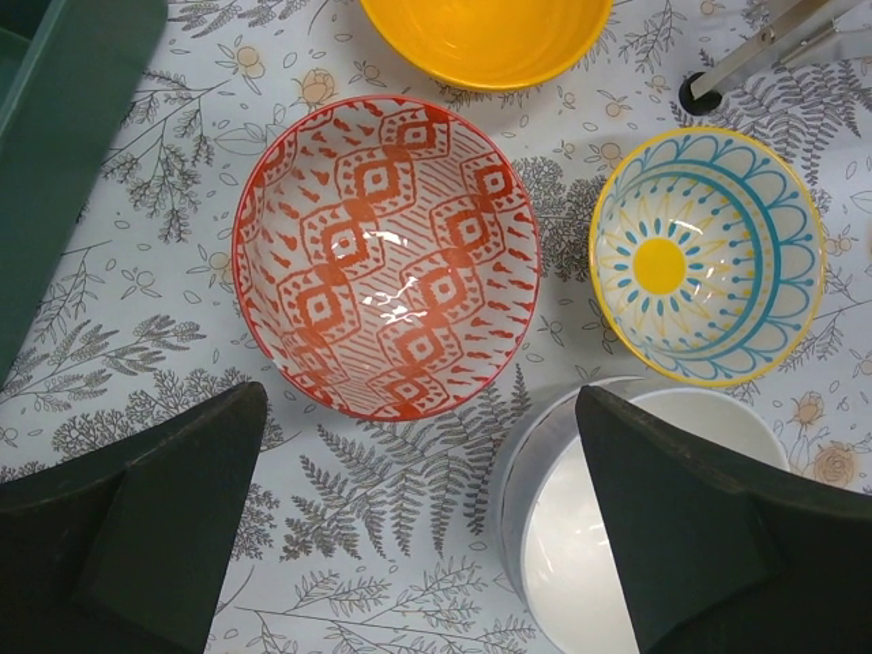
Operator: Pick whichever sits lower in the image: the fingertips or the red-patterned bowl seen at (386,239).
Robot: the fingertips
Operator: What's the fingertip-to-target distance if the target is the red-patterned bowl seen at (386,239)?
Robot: 10.8 cm
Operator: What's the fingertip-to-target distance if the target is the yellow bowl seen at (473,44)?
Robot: 21.4 cm
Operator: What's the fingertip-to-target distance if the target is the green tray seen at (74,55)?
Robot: 18.8 cm
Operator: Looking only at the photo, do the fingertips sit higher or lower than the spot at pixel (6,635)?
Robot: higher
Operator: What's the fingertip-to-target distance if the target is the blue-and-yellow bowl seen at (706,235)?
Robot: 22.4 cm
